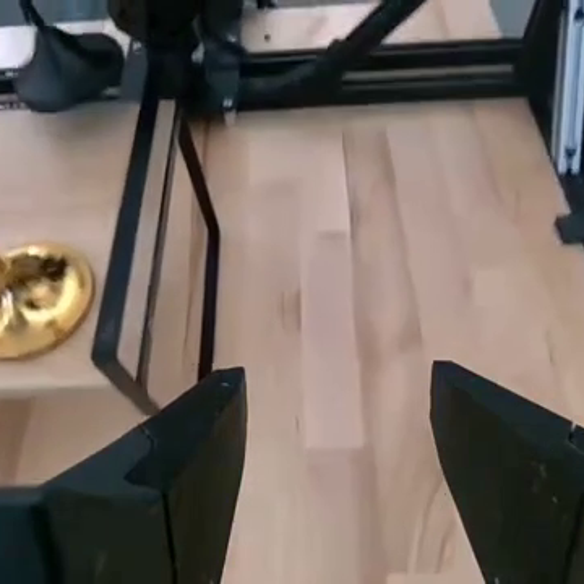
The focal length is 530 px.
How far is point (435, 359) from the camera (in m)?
0.395
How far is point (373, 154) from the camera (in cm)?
50.8
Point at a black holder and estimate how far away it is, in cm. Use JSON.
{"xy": [75, 65], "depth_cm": 31.3}
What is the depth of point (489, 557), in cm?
8.2
